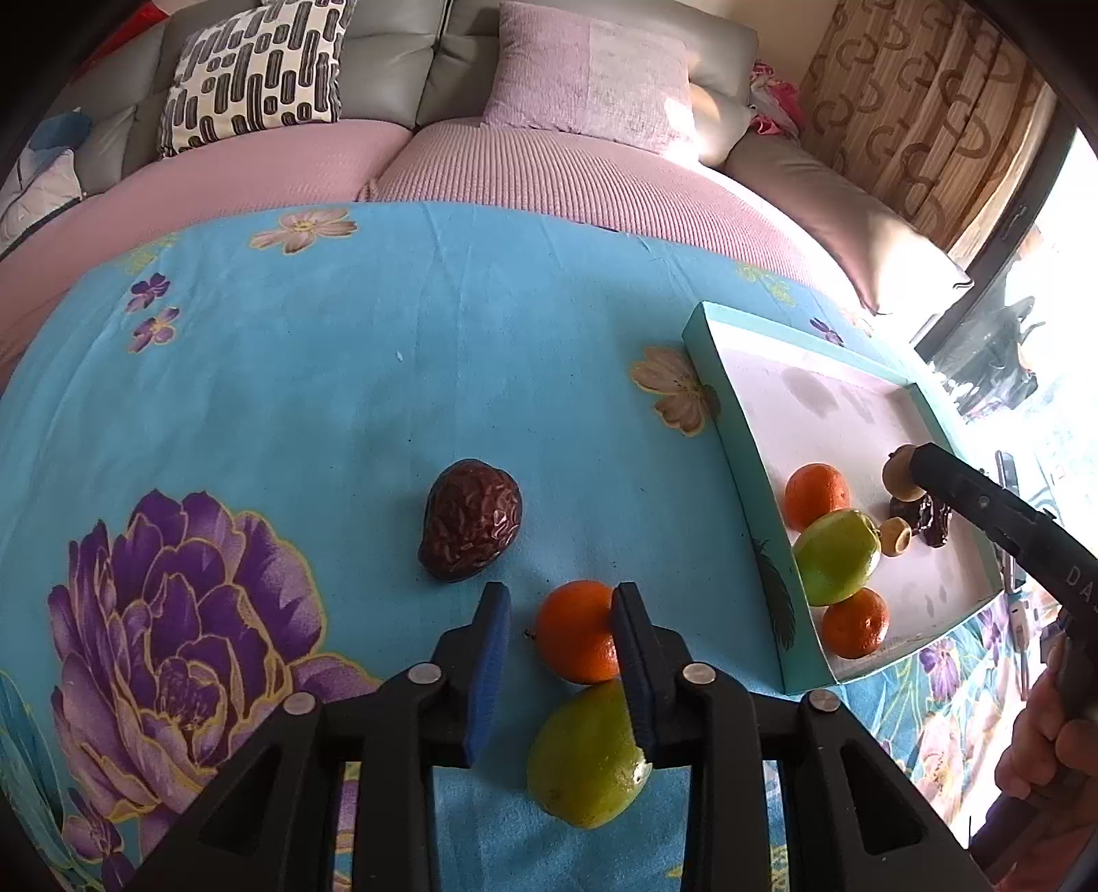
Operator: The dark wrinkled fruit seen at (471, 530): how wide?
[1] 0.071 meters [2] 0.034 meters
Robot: 2
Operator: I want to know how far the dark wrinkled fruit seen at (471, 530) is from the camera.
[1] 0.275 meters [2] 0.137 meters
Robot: 2
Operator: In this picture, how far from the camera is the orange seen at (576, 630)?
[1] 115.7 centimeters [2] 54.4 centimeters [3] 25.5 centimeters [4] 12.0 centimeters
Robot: 4
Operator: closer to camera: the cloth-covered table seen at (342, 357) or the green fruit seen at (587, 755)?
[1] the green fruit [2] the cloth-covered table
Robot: 1
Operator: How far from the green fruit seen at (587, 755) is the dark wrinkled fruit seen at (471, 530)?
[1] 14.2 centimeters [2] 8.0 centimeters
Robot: 2
